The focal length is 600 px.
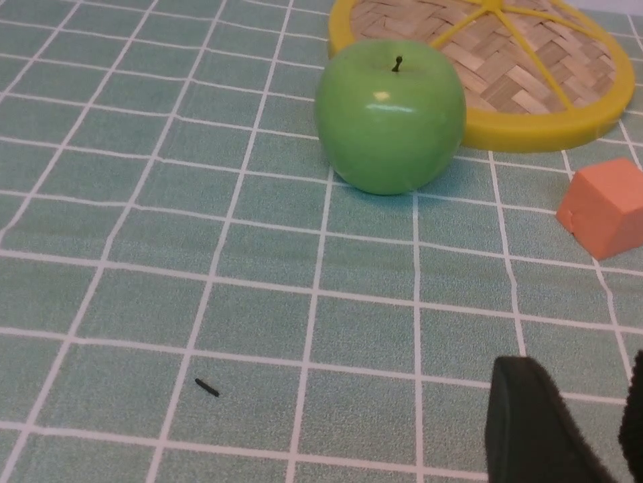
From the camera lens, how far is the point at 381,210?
1.056 feet

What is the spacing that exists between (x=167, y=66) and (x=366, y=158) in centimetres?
17.3

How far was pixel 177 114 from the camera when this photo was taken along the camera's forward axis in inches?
14.32

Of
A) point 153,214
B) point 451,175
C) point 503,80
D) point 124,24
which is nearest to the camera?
point 153,214

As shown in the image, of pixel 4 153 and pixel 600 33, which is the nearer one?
pixel 4 153

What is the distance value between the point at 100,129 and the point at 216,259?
0.119 meters

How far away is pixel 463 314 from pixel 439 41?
0.654 feet

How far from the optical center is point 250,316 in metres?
0.267

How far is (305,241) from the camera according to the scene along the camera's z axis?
30.1cm

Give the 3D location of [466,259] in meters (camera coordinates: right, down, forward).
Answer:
(0.073, 0.009, 0.302)

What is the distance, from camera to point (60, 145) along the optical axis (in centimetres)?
33.5

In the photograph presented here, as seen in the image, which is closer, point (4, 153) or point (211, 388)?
point (211, 388)

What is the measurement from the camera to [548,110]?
14.50 inches

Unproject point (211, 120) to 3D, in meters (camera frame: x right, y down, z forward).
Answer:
(-0.064, -0.071, 0.362)

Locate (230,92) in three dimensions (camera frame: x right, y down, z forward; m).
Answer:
(-0.057, -0.093, 0.384)

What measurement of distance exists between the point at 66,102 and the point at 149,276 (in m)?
0.146

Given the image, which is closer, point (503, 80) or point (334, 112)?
point (334, 112)

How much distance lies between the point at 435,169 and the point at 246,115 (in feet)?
0.418

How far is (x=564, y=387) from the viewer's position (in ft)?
0.837

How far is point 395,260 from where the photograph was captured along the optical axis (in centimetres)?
29.8

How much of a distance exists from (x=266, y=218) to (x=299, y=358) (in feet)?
0.279

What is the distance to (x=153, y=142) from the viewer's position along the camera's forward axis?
0.344 meters

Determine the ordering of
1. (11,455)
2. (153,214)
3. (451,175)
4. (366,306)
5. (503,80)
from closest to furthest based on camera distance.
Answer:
(11,455)
(366,306)
(153,214)
(451,175)
(503,80)
